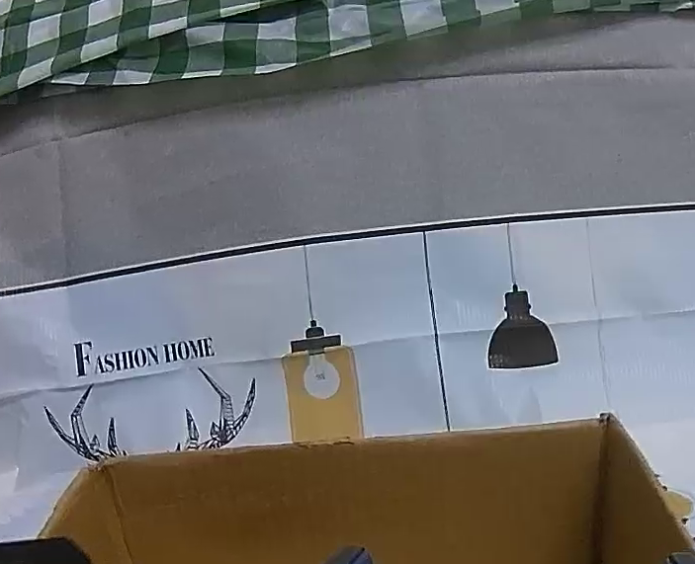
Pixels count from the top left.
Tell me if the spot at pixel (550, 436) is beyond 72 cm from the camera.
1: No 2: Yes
1: No
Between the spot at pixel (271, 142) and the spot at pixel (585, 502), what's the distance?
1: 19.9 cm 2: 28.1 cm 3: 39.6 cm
3: 39.6 cm
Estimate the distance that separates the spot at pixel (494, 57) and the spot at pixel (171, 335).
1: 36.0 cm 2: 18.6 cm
1: 36.0 cm
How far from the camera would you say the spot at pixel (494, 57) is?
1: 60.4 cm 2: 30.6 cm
1: 60.4 cm
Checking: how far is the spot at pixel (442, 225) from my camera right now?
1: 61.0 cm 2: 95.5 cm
1: 61.0 cm
